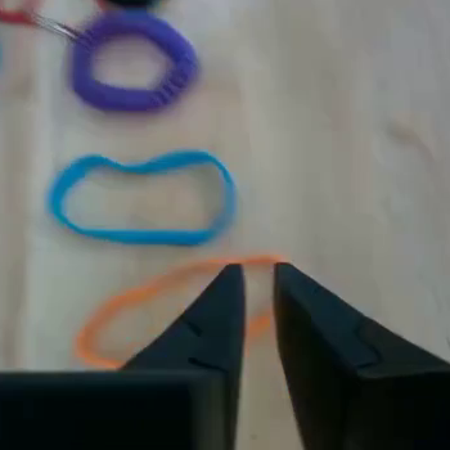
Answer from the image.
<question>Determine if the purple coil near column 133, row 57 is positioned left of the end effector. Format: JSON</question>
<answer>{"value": true}</answer>
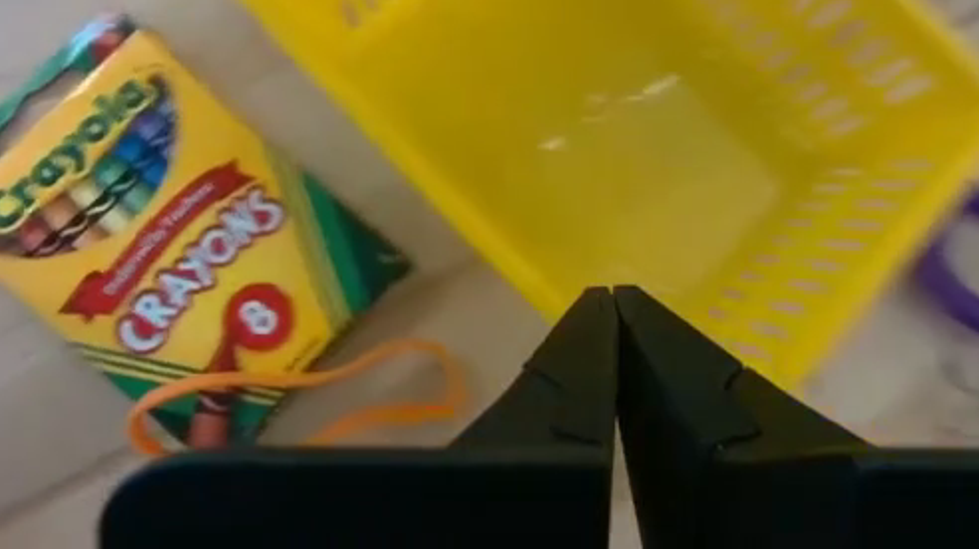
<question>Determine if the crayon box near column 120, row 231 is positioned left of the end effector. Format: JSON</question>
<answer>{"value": true}</answer>
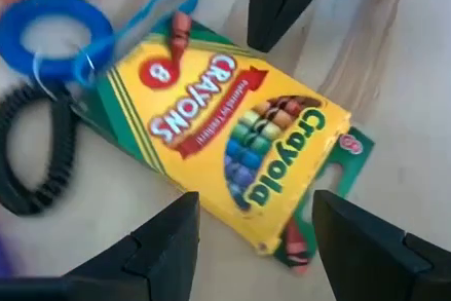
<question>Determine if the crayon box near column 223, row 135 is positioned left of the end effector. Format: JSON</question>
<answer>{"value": true}</answer>
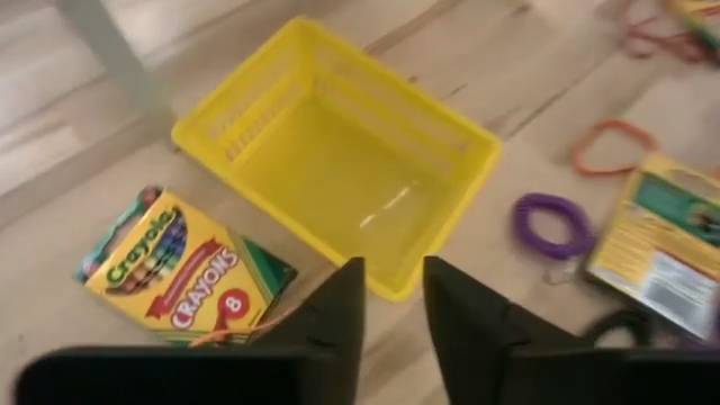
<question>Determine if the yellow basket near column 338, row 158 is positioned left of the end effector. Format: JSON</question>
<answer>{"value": true}</answer>
